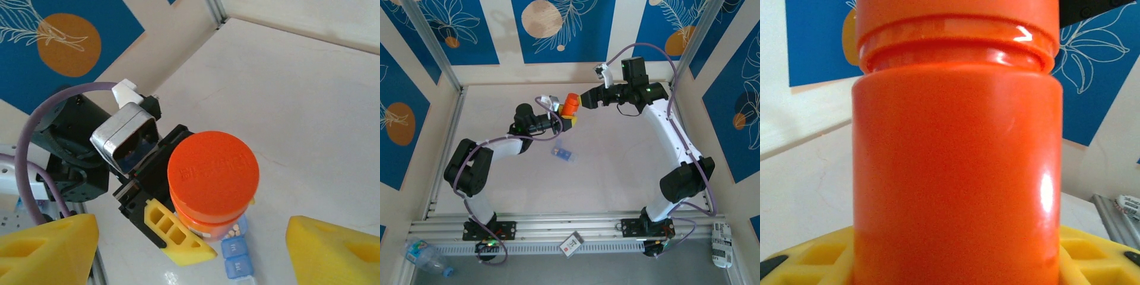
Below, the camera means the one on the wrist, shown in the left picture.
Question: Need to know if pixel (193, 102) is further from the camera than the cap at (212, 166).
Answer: yep

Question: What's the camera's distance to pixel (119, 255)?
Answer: 50.3 cm

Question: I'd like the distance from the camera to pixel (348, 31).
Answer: 47.1 cm

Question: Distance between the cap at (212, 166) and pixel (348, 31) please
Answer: 52.7 cm

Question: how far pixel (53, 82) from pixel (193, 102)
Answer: 39.1 cm

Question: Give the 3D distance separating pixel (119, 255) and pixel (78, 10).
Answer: 60.0 cm

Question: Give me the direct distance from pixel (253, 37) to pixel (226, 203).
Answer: 64.1 cm

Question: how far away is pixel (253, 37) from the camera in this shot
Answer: 64.4 cm

